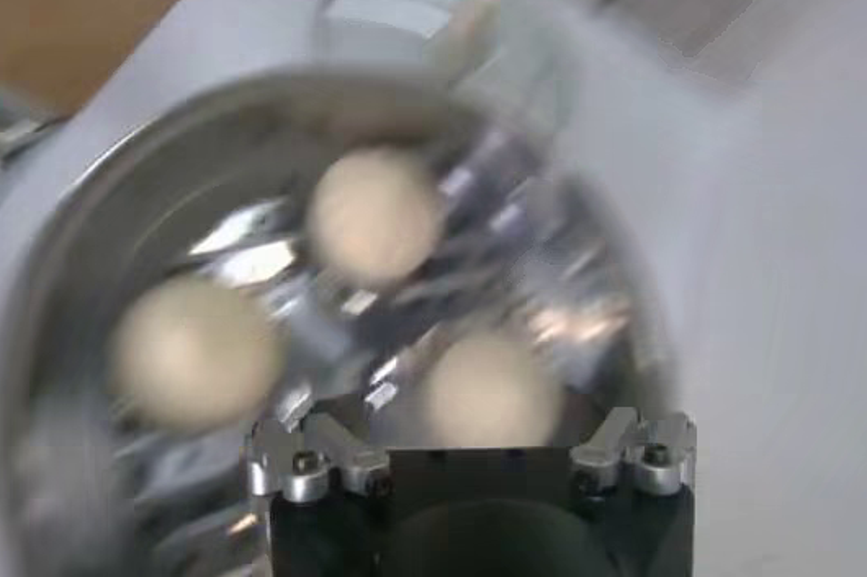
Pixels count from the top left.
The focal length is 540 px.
the pale dough at x=198, y=352 grip opening: 2.8 inches
